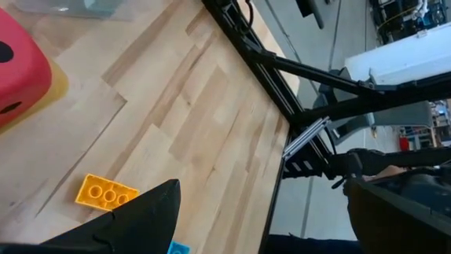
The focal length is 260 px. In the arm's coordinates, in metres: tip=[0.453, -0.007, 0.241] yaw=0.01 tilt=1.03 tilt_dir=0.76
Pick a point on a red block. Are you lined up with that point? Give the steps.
Red block: pixel (18, 68)
Spot straight below the gripper: (65, 204)
Offset right in the image ≈ -0.071 m
Offset up in the image ≈ 0.092 m
Image right, in the arm's axes = (cos(yaw), sin(yaw)) = (cos(0.01), sin(0.01)) = (1.000, 0.010)
Image up, in the arm's axes = (-sin(yaw), cos(yaw)) = (-0.010, 1.000)
Move = offset right * image right + offset up * image up = -0.071 * (1.000, 0.010) + 0.092 * (-0.010, 1.000) = (-0.072, 0.091) m
Goal = tip + move = (0.453, -0.007) + (-0.072, 0.091) = (0.381, 0.084) m
Distance to move = sqrt((-0.072)^2 + 0.091^2) = 0.116 m
Lined up (within 0.02 m)? 0.116 >= 0.02, so no
